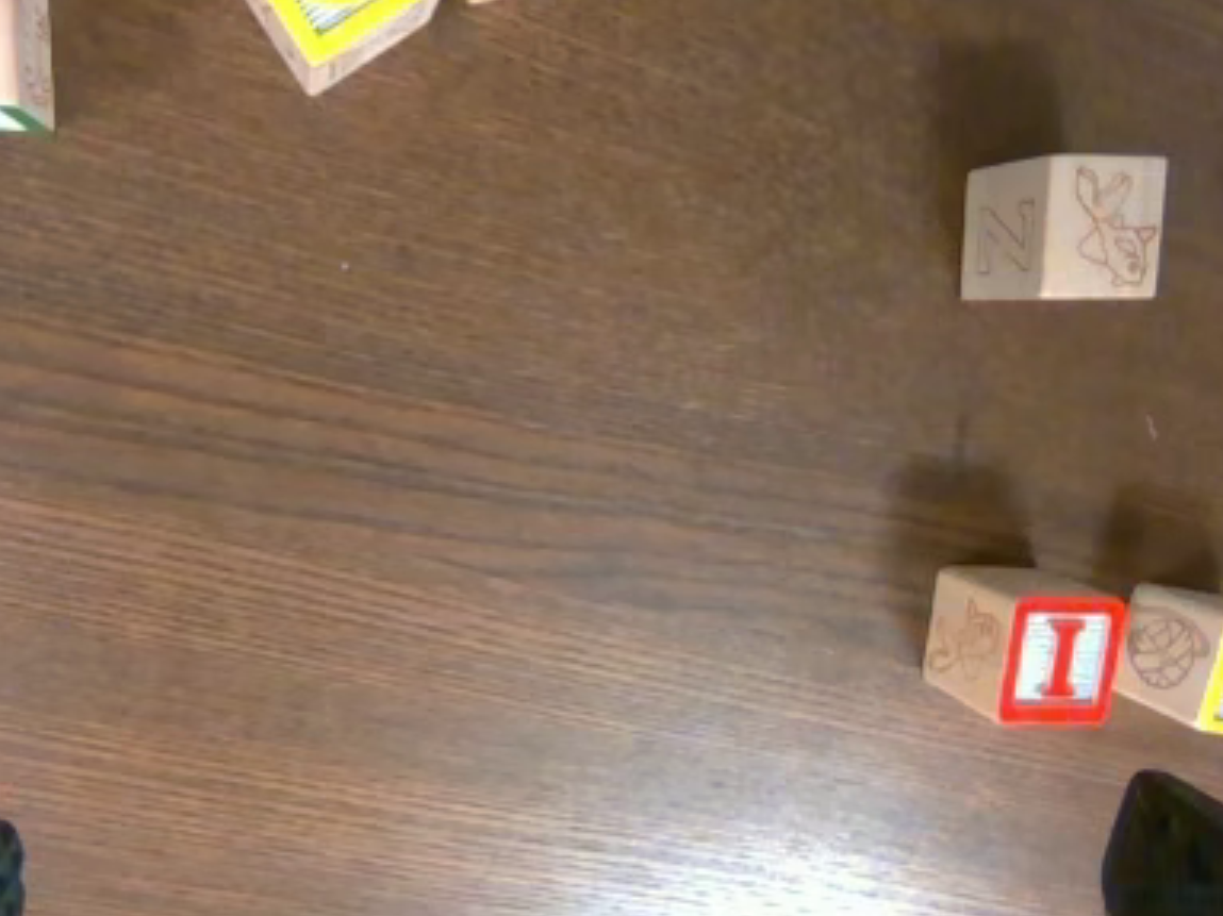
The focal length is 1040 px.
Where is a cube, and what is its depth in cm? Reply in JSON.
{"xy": [1058, 212], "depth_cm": 21.8}
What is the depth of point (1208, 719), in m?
0.249
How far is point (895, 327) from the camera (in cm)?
24.7
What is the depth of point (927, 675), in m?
0.263
